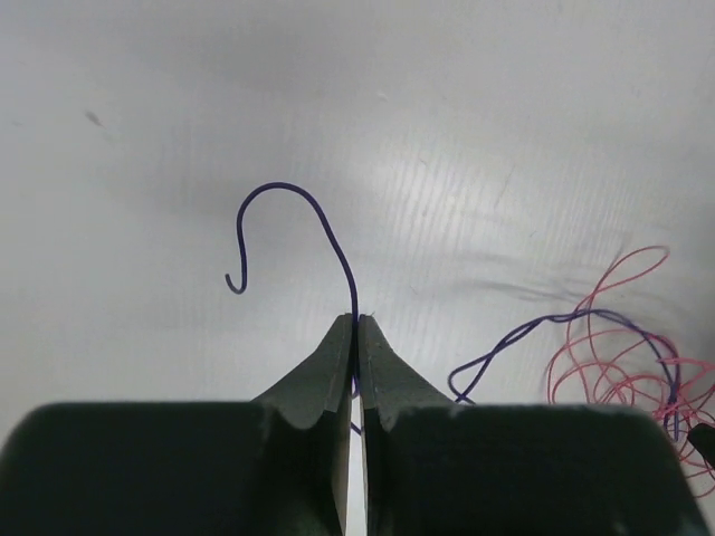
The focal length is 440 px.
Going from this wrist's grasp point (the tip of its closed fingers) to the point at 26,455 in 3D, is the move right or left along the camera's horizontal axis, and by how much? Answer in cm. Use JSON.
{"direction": "left", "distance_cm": 2.1}

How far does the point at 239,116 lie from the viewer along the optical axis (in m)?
0.21

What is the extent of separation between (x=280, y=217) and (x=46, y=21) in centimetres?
13.2

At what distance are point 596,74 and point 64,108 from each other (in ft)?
0.85

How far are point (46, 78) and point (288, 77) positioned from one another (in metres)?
0.11

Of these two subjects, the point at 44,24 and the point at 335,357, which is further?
the point at 44,24

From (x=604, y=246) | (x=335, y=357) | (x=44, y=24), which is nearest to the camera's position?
(x=335, y=357)

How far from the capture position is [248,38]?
0.20m

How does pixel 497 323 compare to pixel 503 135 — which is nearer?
pixel 503 135

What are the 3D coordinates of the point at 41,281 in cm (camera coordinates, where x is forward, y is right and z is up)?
(22.6, -15.6, -0.1)

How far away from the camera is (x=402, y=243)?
23.2 centimetres

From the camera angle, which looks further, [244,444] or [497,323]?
[497,323]

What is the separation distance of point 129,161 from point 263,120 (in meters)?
0.07

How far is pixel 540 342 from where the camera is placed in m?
0.25

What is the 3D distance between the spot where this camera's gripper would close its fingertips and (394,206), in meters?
0.10

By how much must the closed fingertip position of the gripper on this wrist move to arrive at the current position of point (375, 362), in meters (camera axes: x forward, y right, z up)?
(-0.050, 0.008, -0.002)

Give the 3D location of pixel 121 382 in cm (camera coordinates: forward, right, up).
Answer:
(24.5, -12.5, -5.7)

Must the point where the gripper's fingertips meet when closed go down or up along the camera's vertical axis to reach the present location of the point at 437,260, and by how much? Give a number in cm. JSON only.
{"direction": "up", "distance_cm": 2.7}

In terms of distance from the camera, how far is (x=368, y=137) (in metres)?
0.22

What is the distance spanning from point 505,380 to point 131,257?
220mm

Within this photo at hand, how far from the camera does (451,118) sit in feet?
0.71

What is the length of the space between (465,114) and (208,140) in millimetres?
127

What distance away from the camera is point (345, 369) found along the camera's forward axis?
96mm

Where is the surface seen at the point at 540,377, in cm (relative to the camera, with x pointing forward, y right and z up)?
(26.1, 11.7, -5.9)

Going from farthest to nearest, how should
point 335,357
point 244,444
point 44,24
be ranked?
point 44,24
point 335,357
point 244,444

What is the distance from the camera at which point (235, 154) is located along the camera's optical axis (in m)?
0.21

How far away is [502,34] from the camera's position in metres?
0.21
